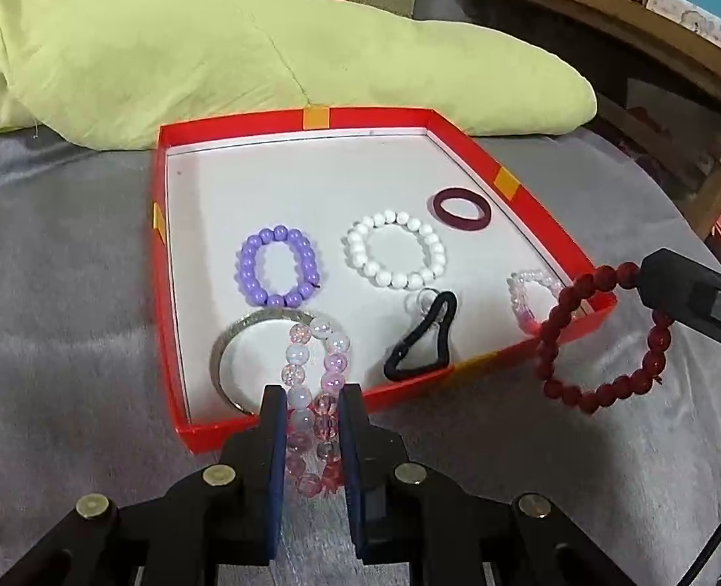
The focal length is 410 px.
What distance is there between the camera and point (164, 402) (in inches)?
6.93

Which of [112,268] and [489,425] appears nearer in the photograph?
[489,425]

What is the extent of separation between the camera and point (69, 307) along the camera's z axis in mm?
199

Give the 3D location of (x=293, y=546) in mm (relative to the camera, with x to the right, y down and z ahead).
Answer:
(-24, 104, 143)

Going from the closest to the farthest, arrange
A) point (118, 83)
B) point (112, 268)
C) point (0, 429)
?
1. point (0, 429)
2. point (112, 268)
3. point (118, 83)

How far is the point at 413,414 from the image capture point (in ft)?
0.632

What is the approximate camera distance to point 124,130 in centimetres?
30.2

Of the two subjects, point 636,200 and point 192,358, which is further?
point 636,200

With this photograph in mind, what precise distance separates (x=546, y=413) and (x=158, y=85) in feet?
1.251

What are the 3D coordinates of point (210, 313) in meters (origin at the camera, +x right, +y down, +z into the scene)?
(-0.081, 0.012, 0.211)

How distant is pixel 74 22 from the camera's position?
8.98 inches

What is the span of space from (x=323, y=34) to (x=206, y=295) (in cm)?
27.9

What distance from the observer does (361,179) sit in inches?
12.37

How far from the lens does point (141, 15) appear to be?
25.4 cm

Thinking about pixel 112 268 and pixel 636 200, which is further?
pixel 636 200

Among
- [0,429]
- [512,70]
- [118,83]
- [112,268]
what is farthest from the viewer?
[512,70]

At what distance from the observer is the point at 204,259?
0.236m

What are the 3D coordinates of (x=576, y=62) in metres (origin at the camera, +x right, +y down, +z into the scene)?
(0.566, -0.567, 0.806)

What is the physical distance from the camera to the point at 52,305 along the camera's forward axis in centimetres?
19.7

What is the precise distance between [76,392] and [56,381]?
0.015 meters

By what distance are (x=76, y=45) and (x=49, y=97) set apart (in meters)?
0.051

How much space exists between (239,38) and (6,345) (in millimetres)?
307

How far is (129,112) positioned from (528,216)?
34.8 centimetres
